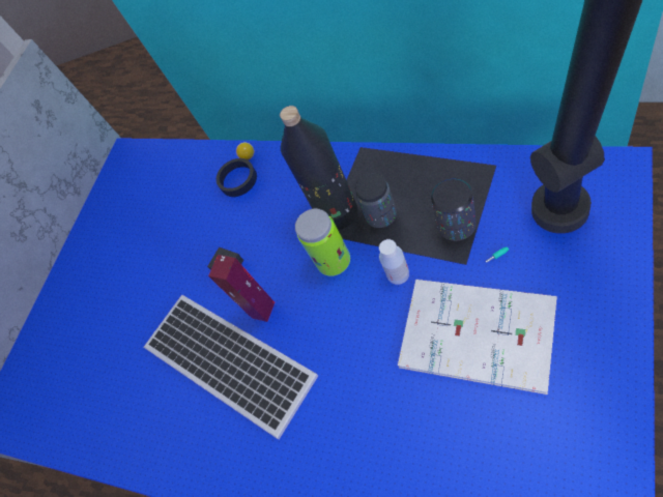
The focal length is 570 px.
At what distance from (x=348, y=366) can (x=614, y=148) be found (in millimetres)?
661

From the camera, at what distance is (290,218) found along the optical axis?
4.021 feet

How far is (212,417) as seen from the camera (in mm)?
1052

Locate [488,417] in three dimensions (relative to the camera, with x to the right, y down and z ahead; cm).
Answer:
(25.5, 27.6, 92.0)

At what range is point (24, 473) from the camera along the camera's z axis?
2160 mm

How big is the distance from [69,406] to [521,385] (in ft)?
2.876

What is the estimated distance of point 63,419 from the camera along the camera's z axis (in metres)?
1.138

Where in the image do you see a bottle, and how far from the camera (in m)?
[394,262], 1.012 m

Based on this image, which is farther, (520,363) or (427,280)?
(427,280)

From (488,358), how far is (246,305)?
44.6 cm

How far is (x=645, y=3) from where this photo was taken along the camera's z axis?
3.747ft

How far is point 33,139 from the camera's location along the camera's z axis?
4.178 ft

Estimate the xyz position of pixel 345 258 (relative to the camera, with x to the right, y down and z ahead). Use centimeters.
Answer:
(2.7, 1.9, 110.1)

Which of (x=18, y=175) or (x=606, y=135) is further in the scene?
(x=606, y=135)

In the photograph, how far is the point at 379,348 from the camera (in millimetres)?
1028

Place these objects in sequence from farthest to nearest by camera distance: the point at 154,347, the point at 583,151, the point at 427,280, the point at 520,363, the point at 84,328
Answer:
the point at 84,328, the point at 154,347, the point at 427,280, the point at 520,363, the point at 583,151

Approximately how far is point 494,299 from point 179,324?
0.620 meters

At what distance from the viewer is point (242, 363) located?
3.509ft

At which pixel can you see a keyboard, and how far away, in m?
(232, 364), 1.078 m
